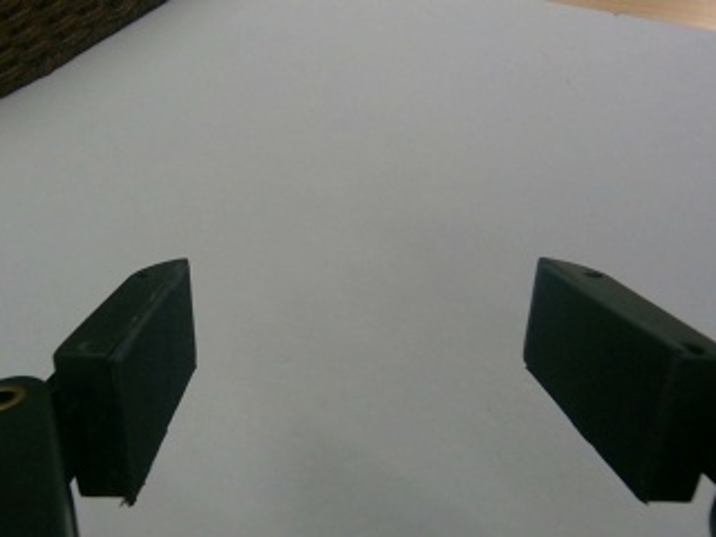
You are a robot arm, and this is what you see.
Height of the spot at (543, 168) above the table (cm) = 0.0
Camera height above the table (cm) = 18.4
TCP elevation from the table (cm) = 9.0
